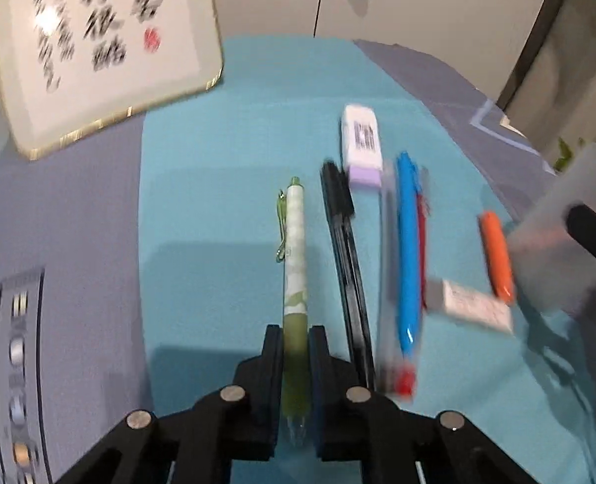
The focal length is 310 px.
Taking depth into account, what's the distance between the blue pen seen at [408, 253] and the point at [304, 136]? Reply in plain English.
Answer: It comes to 0.112m.
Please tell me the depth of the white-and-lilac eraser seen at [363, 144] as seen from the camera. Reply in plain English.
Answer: 0.185m from the camera.
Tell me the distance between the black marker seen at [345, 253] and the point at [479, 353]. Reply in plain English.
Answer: Close to 0.090m.
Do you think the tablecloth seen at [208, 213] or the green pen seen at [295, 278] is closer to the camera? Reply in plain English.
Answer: It looks like the green pen is nearer.
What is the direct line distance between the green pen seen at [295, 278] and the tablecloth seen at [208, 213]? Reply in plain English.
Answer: ~0.061m
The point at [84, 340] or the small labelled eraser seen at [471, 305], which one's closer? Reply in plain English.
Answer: The point at [84, 340] is closer to the camera.
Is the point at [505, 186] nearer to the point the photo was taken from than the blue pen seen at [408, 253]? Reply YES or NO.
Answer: NO
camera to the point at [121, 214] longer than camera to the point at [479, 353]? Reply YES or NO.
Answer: YES
